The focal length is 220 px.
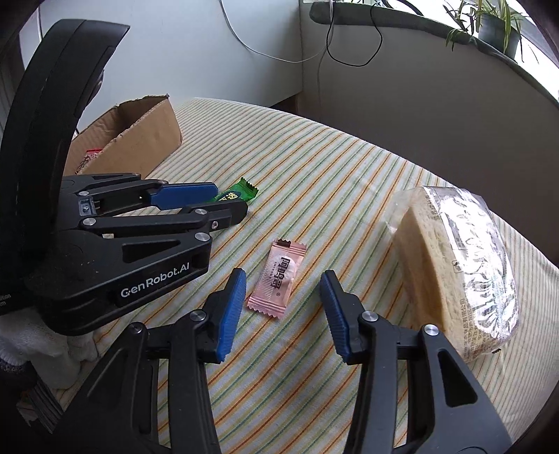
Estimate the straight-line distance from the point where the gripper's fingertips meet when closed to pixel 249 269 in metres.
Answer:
0.022

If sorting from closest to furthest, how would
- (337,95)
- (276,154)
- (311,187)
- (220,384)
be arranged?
(220,384) < (311,187) < (276,154) < (337,95)

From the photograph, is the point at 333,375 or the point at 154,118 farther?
the point at 154,118

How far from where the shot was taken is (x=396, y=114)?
460mm

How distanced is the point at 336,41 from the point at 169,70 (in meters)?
0.427

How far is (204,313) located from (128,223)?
0.175 feet

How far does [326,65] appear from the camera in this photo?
486 millimetres

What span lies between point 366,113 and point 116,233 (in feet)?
2.043

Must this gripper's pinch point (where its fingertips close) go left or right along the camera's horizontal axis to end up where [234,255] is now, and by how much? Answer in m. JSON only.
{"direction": "left", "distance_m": 0.032}

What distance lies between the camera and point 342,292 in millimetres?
94

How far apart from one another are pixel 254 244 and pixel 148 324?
9.3 cm

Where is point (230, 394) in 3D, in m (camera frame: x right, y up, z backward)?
(-0.027, -0.094, -0.086)

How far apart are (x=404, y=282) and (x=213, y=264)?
0.414 feet

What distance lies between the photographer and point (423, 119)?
0.414 m

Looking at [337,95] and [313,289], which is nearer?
[313,289]

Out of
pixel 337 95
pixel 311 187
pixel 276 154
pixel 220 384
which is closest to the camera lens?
pixel 220 384

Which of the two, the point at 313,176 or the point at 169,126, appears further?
the point at 169,126

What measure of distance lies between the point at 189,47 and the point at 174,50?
3.1cm

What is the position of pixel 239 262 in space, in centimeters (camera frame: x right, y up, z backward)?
(-2.7, -2.7, -13.7)

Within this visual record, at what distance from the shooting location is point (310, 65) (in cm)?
51.7

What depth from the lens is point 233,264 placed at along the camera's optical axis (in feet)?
0.448

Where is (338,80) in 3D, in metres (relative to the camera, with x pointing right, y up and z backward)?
(0.163, 0.398, -0.500)

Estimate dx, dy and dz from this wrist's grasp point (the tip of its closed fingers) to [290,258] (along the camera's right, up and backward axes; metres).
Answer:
(0.005, 0.013, -0.002)

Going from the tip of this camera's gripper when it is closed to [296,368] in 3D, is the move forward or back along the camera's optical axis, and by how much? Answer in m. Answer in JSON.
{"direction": "back", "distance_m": 0.033}

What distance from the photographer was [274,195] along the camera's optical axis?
0.553 feet

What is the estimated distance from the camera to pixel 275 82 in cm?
51.5

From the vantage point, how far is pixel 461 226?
3.60 inches
